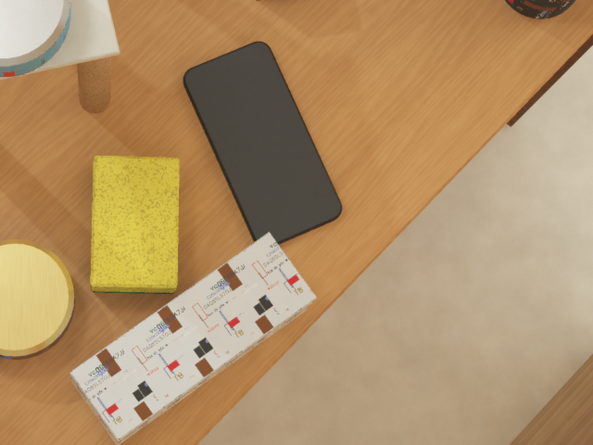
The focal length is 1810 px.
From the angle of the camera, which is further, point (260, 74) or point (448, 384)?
point (448, 384)

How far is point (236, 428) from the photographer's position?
2183mm

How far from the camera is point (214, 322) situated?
126.4 cm

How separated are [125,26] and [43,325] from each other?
9.54 inches

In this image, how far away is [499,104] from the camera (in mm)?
1400

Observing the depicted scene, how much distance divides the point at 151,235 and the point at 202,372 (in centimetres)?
12.0

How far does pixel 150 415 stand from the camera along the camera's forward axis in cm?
124.8

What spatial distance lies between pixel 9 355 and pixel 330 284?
24.5cm

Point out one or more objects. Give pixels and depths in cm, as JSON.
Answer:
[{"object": "phone", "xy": [262, 144], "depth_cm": 136.7}, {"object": "sponge", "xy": [134, 224], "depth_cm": 131.8}]

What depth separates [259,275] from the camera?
1273 mm

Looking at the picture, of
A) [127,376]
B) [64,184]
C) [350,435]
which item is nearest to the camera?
[127,376]

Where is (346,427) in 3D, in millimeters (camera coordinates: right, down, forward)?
(60, 249, 2196)

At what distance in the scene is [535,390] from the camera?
222.8 cm

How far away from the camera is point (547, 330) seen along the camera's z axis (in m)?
2.242

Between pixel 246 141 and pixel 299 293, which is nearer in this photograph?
pixel 299 293

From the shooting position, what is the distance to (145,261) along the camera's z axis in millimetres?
1314

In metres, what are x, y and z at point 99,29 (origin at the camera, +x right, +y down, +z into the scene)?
(-0.127, -0.124, 1.166)

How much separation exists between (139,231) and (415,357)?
3.124 feet
